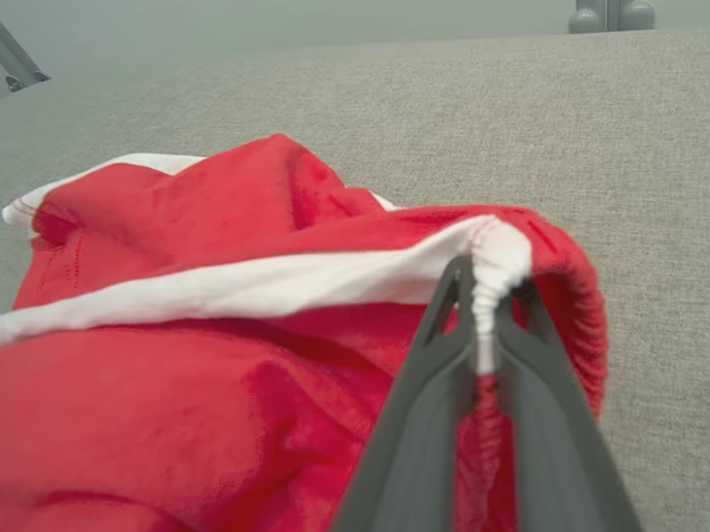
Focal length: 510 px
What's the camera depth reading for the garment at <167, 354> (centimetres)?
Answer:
roughly 14.2 cm
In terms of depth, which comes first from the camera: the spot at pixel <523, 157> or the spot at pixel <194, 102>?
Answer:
the spot at pixel <523, 157>
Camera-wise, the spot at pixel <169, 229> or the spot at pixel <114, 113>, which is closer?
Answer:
the spot at pixel <169, 229>
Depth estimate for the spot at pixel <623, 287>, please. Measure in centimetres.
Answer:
roughly 16.0 cm
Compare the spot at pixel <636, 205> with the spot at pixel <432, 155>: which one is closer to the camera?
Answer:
the spot at pixel <636, 205>
